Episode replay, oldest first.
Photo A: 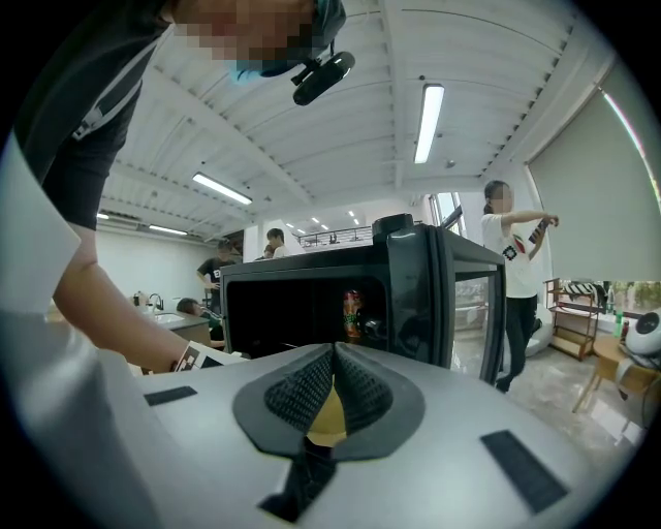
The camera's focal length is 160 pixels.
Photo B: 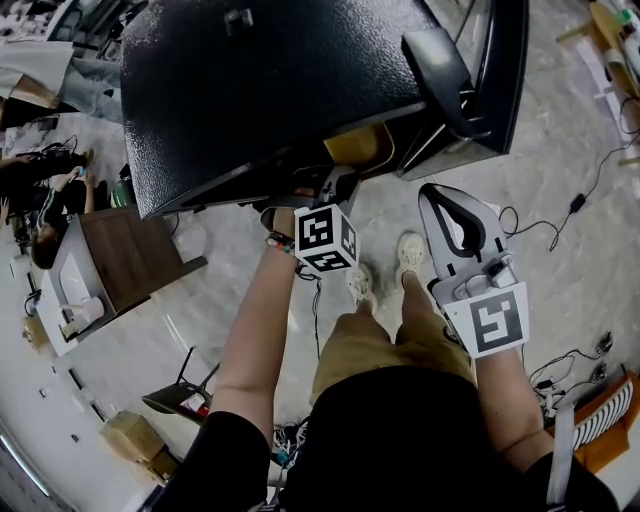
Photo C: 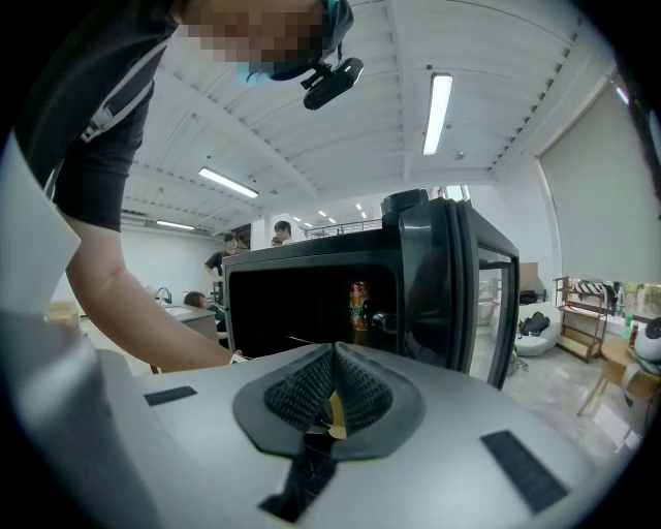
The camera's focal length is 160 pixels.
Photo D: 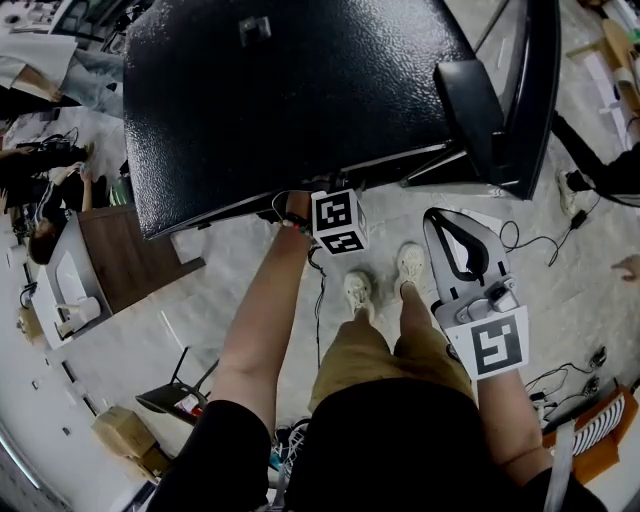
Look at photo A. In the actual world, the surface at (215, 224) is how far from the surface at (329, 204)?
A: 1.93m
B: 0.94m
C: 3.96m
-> C
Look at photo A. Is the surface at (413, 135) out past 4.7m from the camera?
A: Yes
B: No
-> B
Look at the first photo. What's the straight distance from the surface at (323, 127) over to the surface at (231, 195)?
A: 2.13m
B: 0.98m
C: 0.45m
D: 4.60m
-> A
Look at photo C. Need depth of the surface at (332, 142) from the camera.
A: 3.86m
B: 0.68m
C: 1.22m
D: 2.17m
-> D
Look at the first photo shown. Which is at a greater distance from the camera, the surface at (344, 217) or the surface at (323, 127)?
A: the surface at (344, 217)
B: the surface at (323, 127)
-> A
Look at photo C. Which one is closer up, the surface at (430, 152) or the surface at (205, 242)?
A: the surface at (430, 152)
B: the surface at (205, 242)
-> A
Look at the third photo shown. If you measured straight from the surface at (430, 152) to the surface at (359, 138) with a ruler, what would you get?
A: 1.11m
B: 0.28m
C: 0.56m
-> A
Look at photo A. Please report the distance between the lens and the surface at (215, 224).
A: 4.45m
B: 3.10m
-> A
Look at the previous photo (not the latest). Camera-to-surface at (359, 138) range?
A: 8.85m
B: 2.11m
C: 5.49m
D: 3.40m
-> B
